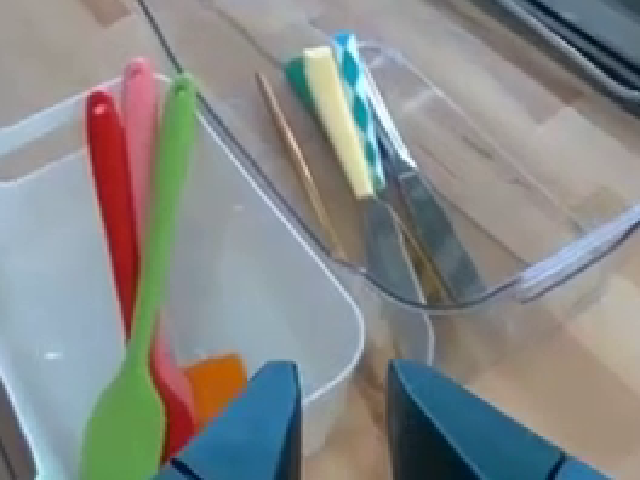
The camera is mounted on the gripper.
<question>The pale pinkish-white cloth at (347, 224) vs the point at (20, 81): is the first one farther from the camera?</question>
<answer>not found</answer>
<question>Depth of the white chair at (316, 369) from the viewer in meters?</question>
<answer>no white chair in this image</answer>
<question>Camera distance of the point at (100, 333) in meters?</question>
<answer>0.396</answer>
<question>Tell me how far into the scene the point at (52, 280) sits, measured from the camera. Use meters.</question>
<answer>0.416</answer>
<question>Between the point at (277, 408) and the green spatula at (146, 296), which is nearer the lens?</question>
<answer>point at (277, 408)</answer>
